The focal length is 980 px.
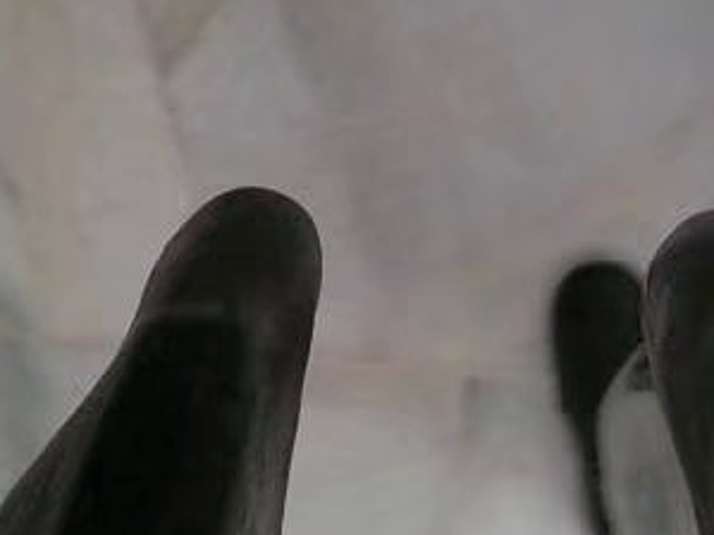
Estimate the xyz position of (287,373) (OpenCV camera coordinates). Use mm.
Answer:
(-6, 9, 89)

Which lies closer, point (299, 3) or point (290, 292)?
point (290, 292)

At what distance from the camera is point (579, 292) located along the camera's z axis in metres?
0.625

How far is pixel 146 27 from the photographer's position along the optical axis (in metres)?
0.640

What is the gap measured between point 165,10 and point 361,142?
0.153 meters

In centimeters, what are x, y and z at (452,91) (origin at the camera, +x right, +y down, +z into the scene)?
(6.2, -11.3, 62.4)

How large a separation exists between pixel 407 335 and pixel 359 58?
0.597 feet

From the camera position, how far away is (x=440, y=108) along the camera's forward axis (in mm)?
626

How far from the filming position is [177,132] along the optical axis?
64.5cm

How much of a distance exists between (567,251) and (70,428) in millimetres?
577

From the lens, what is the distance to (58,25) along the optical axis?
2.115 feet

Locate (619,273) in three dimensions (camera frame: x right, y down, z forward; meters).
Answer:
(0.168, 0.004, 0.618)

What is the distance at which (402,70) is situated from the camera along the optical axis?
62.6 cm

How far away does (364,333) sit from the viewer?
643 mm

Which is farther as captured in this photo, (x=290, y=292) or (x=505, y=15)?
(x=505, y=15)

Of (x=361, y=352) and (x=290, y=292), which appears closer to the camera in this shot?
(x=290, y=292)

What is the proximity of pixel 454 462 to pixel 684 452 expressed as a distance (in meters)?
0.555

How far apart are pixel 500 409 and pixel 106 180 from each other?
0.977 ft

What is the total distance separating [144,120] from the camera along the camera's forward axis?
64.6 centimetres

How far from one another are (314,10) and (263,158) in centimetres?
10.1

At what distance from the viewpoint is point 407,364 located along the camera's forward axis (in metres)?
0.640
